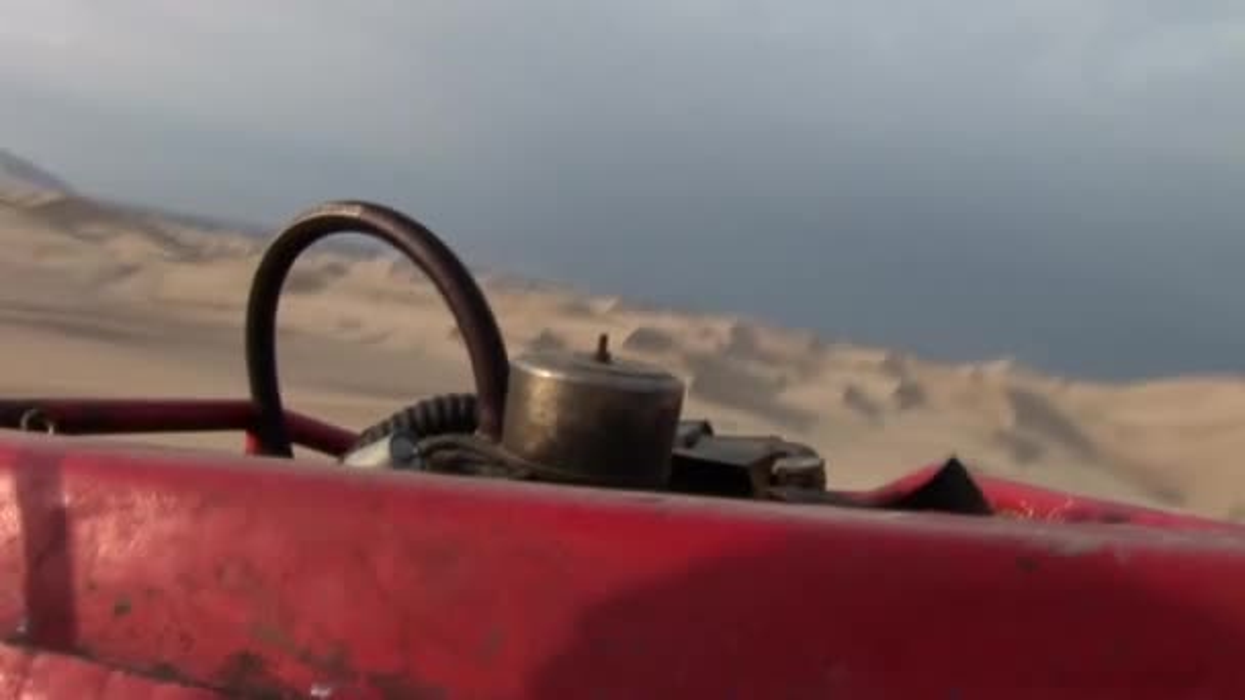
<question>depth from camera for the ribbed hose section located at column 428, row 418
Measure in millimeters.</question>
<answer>Approx. 2697 millimeters</answer>
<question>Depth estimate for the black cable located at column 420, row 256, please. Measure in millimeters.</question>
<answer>Approx. 2534 millimeters</answer>
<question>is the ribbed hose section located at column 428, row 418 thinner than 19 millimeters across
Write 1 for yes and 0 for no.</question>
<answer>0</answer>
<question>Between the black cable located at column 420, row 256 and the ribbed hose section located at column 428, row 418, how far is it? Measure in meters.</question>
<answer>Approx. 0.236 meters</answer>
